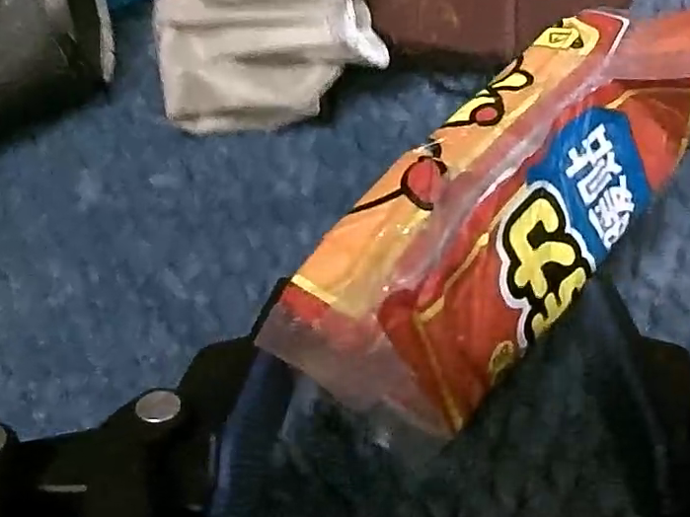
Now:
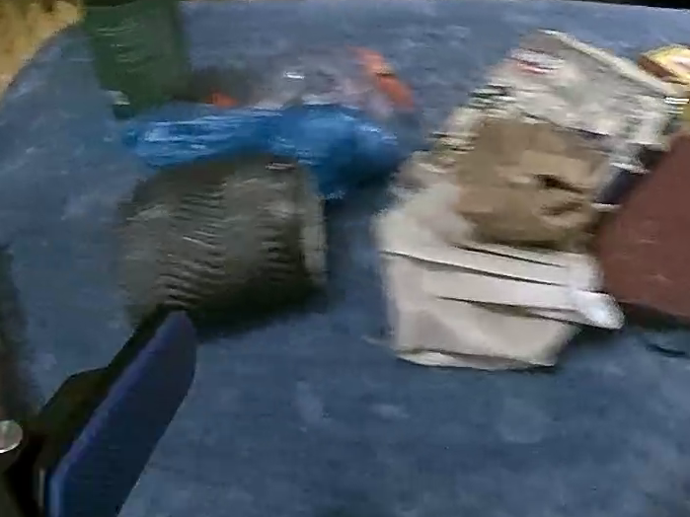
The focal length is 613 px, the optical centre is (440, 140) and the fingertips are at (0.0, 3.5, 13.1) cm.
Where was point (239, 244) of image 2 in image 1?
[23, 45]
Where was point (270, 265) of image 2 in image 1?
[55, 63]
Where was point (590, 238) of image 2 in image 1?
out of view
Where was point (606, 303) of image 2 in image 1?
[373, 39]
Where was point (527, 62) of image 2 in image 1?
out of view
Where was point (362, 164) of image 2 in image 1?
out of view
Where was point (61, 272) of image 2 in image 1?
out of view
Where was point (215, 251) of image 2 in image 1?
out of view
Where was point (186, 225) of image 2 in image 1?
out of view
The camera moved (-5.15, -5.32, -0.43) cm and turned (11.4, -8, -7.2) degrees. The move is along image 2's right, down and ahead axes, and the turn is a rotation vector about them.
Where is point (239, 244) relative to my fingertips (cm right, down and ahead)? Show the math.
Match in image 1: (23, 45)
Lens distortion: too large to triangulate
Estimated depth ~ 20.9 cm
Right of the camera ~ -7.2 cm
Down from the camera ~ 3.7 cm
From the fingertips = (right, down, depth) - fingertips = (-7.2, 3.7, 20.9) - (0.0, 3.5, 13.1) = (-7.2, 0.2, 7.8) cm
Between the fingers? no
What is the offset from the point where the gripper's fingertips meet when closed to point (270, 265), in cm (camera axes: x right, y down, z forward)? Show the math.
Match in image 1: (55, 63)
Lens distortion: too large to triangulate
Estimated depth ~ 21.1 cm
Right of the camera ~ -6.1 cm
Down from the camera ~ 4.5 cm
From the fingertips = (right, down, depth) - fingertips = (-6.1, 4.5, 21.1) - (0.0, 3.5, 13.1) = (-6.1, 1.0, 8.0) cm
Between the fingers? no
